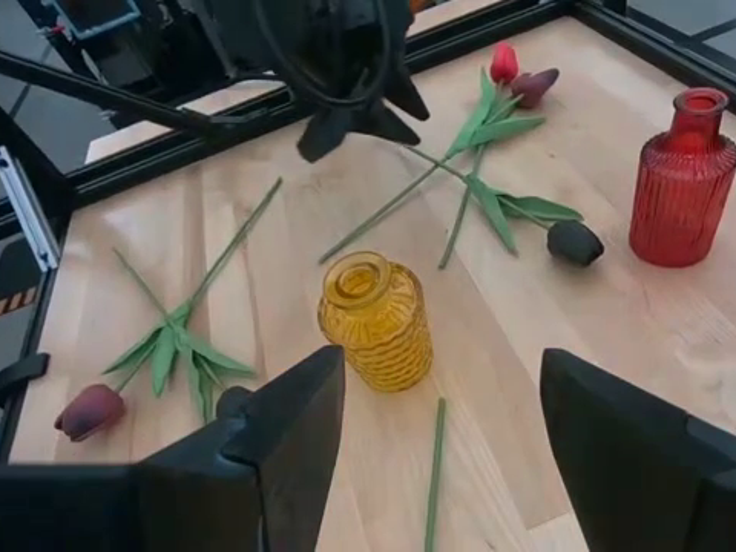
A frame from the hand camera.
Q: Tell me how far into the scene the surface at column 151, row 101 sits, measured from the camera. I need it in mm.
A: The camera is 626 millimetres from the surface at column 151, row 101.
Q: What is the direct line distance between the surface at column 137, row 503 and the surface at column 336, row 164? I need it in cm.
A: Looks like 56.3 centimetres.
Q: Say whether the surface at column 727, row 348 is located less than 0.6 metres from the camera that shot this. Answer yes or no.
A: Yes.
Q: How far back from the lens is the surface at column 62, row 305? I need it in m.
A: Its depth is about 0.554 metres.
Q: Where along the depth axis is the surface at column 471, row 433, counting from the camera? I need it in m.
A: Maybe 0.330 metres.
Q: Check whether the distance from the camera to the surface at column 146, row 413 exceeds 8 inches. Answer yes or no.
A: Yes.
